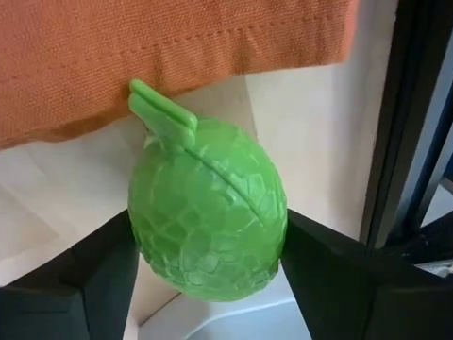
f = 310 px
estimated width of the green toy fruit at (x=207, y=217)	4.3cm
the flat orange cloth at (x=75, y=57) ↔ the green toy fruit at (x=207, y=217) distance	4.8cm
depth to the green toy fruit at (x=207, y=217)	7.5cm
